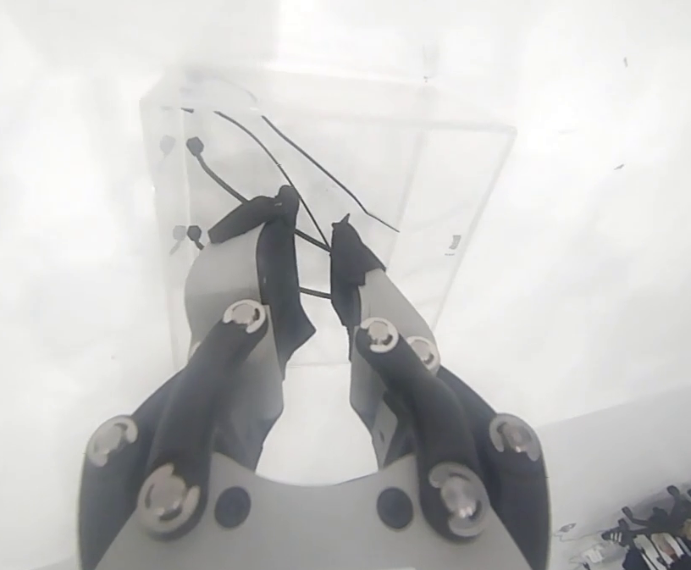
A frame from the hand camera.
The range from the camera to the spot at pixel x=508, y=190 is 6 inches.
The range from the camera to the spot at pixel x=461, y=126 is 5 inches.
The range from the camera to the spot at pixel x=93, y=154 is 5 inches.
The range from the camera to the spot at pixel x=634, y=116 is 6 inches.
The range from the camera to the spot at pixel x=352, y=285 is 4 inches.
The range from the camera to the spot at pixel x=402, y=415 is 3 inches.
